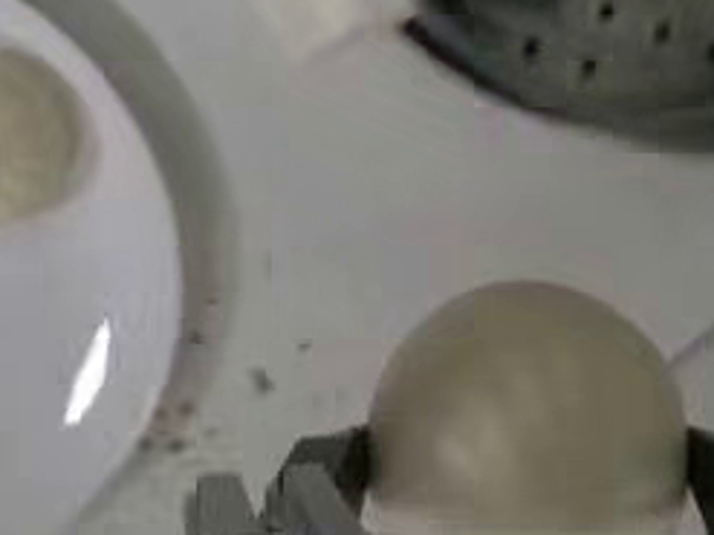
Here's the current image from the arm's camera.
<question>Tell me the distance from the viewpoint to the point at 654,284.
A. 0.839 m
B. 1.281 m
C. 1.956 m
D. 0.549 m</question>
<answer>D</answer>
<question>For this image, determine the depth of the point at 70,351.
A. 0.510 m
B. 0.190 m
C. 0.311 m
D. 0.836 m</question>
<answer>A</answer>
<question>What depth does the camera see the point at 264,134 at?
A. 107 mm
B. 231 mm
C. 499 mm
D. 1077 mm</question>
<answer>C</answer>
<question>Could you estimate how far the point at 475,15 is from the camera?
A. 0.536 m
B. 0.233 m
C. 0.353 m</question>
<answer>C</answer>
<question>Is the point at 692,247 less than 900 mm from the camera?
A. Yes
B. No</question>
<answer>A</answer>
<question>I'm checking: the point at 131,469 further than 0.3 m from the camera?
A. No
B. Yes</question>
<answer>B</answer>
